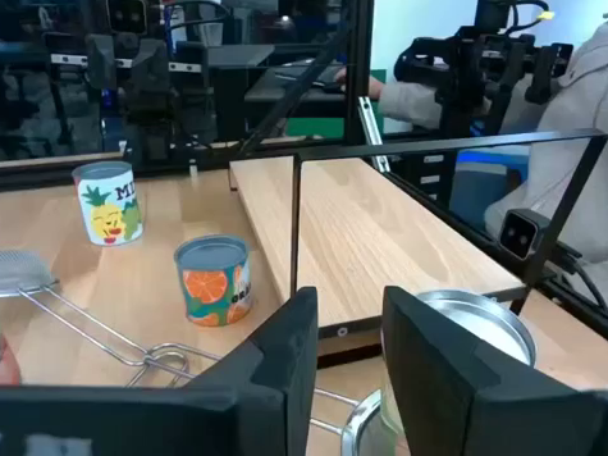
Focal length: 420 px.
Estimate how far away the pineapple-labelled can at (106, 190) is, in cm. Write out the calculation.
Physical size ≈ 10.0 cm
Opposite edges: (100, 161), (117, 244)
Size in the image = √((117 - 100)² + (244 - 161)²) = 85 px
Distance from the camera = focal length × physical size / size in the image = 420 × 10.0 / 85 = 49.4 cm
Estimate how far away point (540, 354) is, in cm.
33.5
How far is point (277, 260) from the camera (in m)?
0.377
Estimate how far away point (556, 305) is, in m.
0.399
